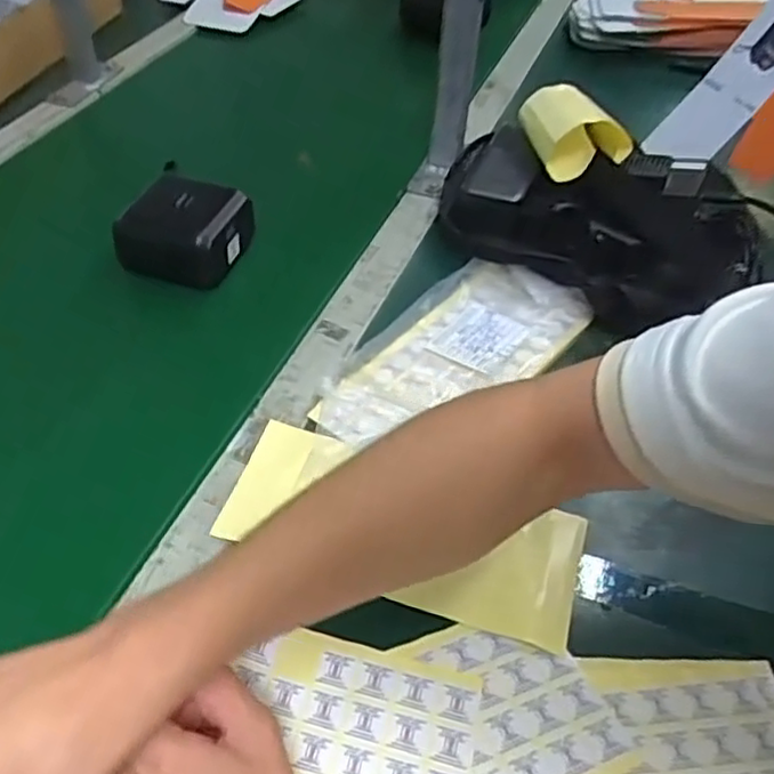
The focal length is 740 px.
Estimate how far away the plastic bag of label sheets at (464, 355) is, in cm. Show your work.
Opposite edges: (328, 434), (556, 283)
Real span ≈ 20.0 cm
Apparent span = √((556 − 328)² + (434 − 283)²) = 273 px
Distance = focal length × real span ÷ apparent span = 740 × 20.0 ÷ 273 = 54.2 cm
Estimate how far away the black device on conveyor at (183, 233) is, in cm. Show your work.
Opposite edges: (128, 206), (242, 255)
Real span ≈ 10.5 cm
Apparent span = √((242 − 128)² + (255 − 206)²) = 124 px
Distance = focal length × real span ÷ apparent span = 740 × 10.5 ÷ 124 = 62.7 cm
